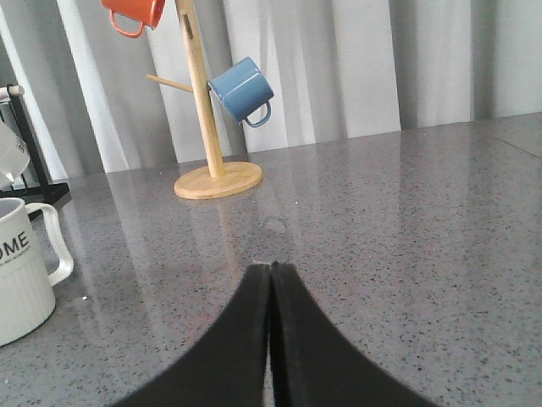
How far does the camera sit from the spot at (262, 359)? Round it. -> approximately 0.07 metres
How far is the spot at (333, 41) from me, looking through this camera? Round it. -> approximately 0.71 metres
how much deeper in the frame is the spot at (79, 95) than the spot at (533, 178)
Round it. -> approximately 0.28 metres
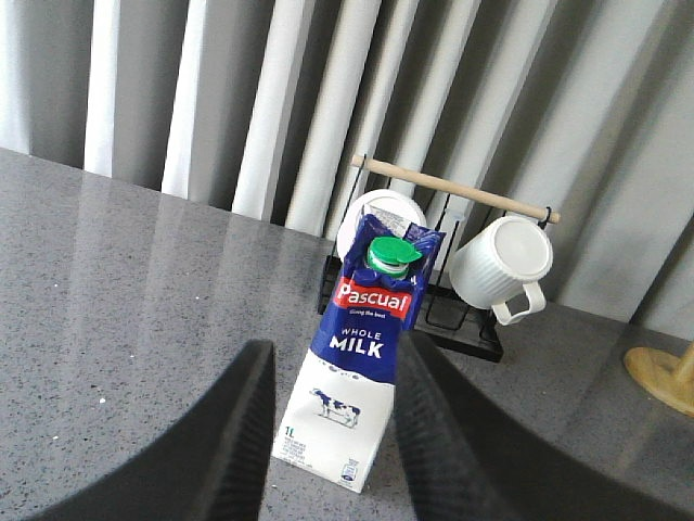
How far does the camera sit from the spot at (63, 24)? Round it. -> approximately 0.73 metres
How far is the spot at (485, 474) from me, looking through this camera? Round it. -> approximately 0.07 metres
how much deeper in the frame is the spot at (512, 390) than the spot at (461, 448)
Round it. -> approximately 0.52 metres
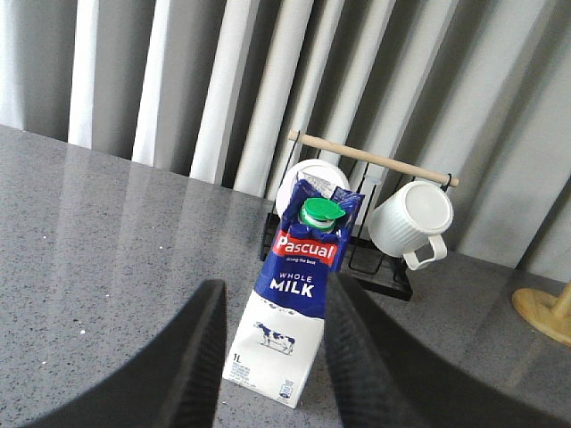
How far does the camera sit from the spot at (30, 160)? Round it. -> approximately 0.69 metres
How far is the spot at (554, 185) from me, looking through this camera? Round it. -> approximately 0.76 metres
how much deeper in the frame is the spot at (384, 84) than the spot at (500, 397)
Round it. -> approximately 0.66 metres
